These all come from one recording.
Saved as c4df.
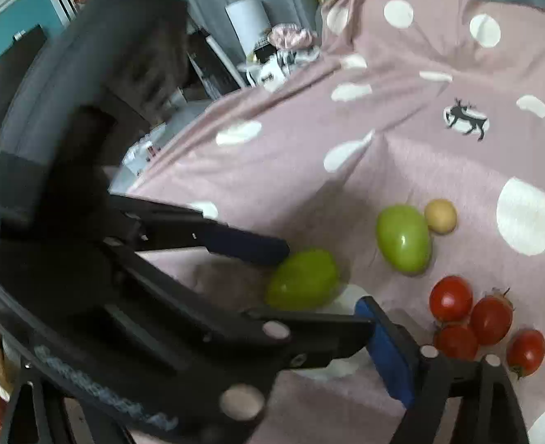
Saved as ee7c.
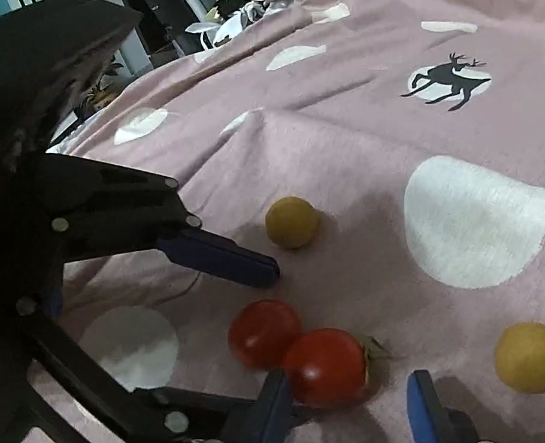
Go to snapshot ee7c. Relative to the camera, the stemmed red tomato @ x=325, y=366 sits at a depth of 11.3 cm.
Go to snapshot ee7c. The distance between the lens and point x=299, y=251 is 18.5 cm.
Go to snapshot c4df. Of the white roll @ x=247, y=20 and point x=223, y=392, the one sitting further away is the white roll @ x=247, y=20.
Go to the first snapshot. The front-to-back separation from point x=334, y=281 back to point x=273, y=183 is 11.0 cm.
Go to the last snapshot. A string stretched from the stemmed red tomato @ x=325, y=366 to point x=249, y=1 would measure 72.3 cm.
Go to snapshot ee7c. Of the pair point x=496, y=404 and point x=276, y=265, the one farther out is point x=276, y=265.
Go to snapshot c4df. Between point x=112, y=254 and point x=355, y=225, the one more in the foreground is point x=112, y=254.
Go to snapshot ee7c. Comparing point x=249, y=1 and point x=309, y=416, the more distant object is point x=249, y=1.
